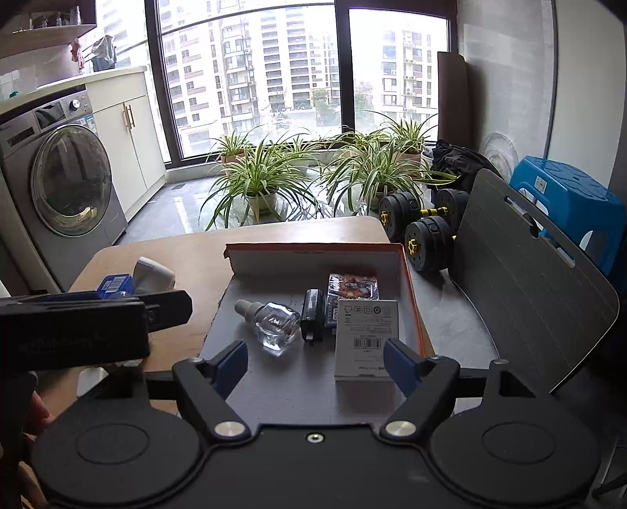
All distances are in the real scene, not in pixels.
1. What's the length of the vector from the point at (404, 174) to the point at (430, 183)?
12 cm
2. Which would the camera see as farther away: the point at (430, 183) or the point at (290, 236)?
The point at (430, 183)
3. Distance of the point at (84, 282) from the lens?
43 cm
